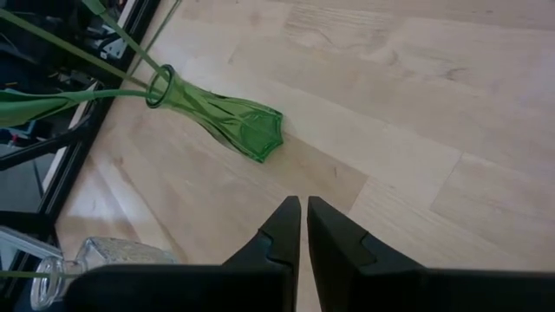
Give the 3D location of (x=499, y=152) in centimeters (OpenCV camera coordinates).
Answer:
(14.8, -0.4, 18.4)

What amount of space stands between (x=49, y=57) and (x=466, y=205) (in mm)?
604

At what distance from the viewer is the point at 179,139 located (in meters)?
0.41

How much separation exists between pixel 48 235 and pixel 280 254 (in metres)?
0.74

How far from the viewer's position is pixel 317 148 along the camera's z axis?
26.7 centimetres

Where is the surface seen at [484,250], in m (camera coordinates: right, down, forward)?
(0.132, 0.059, 0.177)

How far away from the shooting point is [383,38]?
25.4 cm

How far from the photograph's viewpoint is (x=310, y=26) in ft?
1.02

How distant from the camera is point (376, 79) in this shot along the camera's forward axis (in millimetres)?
249

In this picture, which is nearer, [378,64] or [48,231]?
[378,64]

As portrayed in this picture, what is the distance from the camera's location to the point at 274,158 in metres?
0.29

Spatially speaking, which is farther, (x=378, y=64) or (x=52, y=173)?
(x=52, y=173)

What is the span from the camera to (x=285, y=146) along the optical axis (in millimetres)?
291

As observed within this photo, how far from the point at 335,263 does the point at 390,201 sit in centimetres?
16.4

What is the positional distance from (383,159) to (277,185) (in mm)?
107

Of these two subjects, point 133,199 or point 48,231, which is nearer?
point 133,199

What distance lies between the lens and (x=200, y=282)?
1.34 inches
